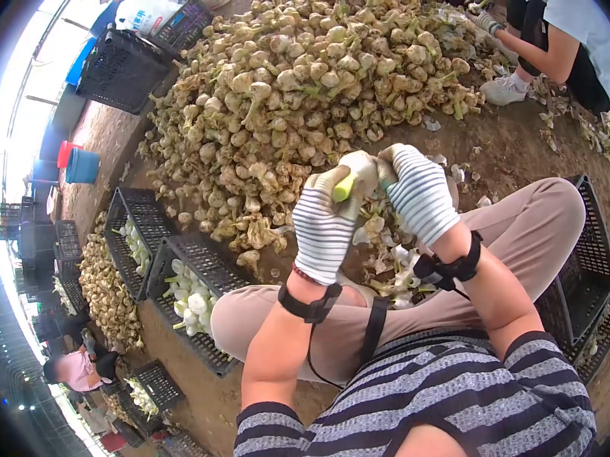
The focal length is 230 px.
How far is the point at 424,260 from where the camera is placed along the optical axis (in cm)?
29.5

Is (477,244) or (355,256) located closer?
(477,244)

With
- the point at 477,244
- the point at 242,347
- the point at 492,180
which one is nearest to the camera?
the point at 477,244

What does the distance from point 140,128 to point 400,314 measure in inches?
55.41

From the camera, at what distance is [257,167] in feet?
2.061

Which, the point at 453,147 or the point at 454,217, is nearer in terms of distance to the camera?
the point at 454,217

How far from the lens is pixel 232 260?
34.11 inches

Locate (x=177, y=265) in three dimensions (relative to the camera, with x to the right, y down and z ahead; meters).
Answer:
(-0.467, 0.133, 0.758)

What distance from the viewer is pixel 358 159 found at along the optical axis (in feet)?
1.010

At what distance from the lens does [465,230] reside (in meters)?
0.241

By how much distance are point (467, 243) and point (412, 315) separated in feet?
0.679

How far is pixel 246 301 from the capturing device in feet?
1.181

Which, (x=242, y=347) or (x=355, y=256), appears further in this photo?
(x=355, y=256)

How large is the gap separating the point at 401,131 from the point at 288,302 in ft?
2.028

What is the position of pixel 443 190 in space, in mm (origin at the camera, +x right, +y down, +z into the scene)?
(168, -47, 248)

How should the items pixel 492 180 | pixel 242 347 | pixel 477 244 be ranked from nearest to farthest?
pixel 477 244 < pixel 242 347 < pixel 492 180

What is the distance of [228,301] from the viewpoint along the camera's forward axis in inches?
14.38

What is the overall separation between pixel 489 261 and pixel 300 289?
0.252 meters

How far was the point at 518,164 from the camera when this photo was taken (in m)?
0.528

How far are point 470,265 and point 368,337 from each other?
0.228 metres

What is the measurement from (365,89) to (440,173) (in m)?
0.434

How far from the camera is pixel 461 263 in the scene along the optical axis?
0.235m

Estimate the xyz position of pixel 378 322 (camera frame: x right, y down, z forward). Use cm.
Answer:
(13.4, 17.6, 39.6)
